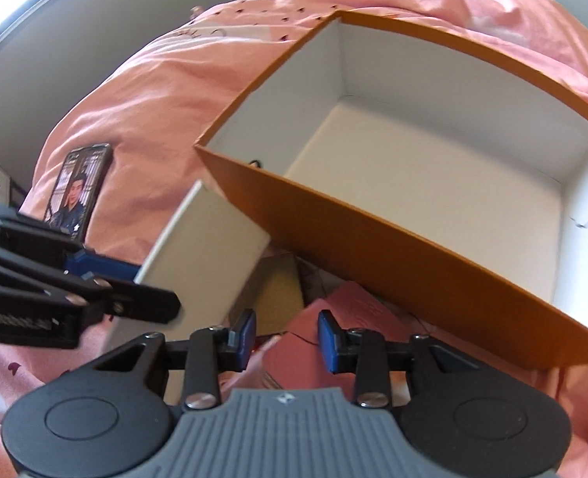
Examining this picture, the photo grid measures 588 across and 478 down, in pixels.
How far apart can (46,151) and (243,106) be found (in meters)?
0.273

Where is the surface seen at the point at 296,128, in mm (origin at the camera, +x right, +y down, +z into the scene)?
(2, -109, 274)

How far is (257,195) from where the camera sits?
0.179 m

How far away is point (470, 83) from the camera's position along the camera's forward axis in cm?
22.0

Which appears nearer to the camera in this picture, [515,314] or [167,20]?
[515,314]

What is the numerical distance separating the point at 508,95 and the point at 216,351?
31.1cm

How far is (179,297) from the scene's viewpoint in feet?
0.515

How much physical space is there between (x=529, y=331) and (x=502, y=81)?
0.221 metres

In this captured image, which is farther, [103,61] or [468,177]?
[103,61]

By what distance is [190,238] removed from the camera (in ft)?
0.529

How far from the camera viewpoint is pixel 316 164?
0.293m

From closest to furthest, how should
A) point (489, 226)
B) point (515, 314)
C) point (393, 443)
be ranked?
1. point (393, 443)
2. point (515, 314)
3. point (489, 226)

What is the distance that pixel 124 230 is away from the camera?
21.2cm

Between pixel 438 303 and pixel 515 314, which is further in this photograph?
pixel 438 303

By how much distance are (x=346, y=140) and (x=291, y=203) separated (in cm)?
17.3

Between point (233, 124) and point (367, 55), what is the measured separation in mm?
179

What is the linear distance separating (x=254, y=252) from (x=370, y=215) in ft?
0.281

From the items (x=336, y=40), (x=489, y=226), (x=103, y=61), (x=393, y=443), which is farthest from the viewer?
(x=103, y=61)

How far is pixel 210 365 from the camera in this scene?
0.232ft

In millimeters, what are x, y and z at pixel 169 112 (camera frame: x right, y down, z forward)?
(-118, -121, 245)

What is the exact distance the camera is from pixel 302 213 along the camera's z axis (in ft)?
0.541

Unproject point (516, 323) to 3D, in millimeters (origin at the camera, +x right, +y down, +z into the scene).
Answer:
(125, 46, 124)

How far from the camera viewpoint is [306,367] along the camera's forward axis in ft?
0.561
